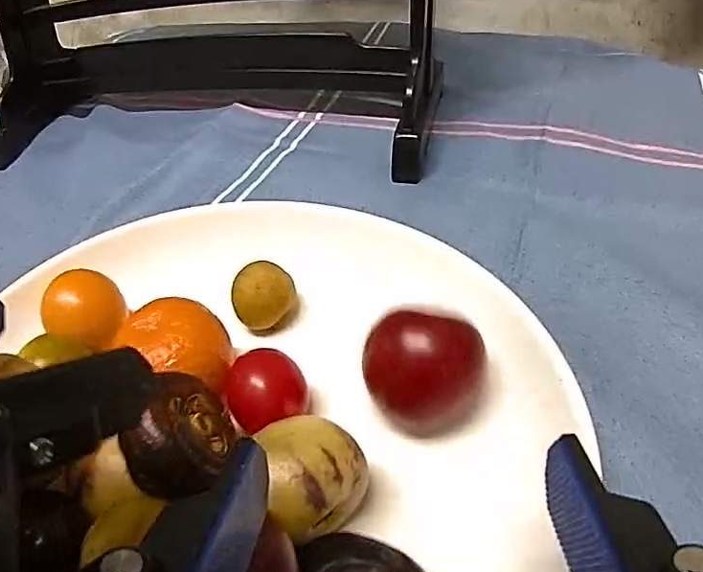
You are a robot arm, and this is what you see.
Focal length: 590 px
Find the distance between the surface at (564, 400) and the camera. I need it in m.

0.171 metres

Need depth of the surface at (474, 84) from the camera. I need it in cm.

42.4 centimetres

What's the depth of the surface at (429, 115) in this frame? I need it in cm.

36.7 centimetres

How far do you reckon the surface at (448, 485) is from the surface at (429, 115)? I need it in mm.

256 millimetres

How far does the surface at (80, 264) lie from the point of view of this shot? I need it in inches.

9.9 inches

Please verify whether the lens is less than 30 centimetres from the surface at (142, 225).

yes

